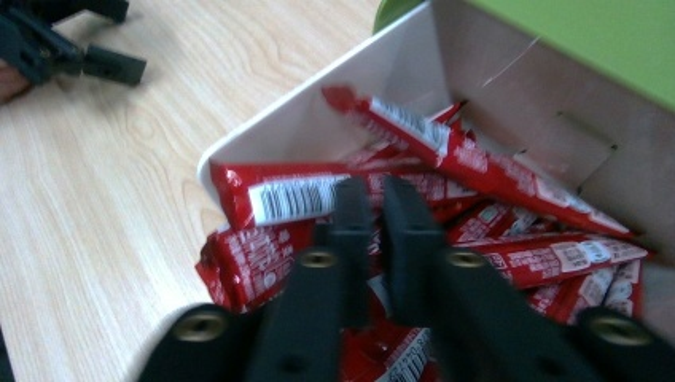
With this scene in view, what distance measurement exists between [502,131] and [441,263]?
0.13 metres

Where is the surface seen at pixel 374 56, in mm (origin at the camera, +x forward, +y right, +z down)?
(124, 14, -48)

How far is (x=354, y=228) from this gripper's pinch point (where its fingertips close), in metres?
0.04

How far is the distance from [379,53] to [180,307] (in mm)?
169

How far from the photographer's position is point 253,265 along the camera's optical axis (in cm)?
9.2

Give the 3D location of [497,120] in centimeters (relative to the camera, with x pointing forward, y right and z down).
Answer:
(17.1, 8.0, -3.5)

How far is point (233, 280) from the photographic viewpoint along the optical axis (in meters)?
0.09

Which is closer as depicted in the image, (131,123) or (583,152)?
(583,152)

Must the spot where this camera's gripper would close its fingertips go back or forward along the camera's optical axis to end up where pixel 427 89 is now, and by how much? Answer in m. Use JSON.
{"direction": "forward", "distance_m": 0.054}

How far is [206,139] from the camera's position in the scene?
251mm

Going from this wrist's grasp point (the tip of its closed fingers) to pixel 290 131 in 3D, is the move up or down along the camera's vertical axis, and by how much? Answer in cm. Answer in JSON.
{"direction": "up", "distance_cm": 2.7}

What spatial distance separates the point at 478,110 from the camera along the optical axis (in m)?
0.18

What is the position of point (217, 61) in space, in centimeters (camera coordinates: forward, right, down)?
(29.1, -10.1, -10.9)

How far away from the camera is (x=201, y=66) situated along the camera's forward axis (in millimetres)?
290

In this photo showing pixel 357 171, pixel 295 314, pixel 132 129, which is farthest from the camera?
pixel 132 129

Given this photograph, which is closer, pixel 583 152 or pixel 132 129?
pixel 583 152

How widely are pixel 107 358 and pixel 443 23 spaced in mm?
231

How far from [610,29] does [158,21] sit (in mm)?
355

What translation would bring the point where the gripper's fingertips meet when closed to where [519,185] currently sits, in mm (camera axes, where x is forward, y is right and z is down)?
(15, 59, -8)

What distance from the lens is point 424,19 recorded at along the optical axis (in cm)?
12.8

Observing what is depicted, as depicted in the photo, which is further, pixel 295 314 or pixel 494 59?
pixel 494 59

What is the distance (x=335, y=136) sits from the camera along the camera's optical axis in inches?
5.58

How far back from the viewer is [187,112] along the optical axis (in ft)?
0.87

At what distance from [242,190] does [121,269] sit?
0.513 ft

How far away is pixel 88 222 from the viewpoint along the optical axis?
225 millimetres

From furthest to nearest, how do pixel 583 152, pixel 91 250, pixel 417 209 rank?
1. pixel 91 250
2. pixel 583 152
3. pixel 417 209

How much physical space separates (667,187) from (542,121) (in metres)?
0.05
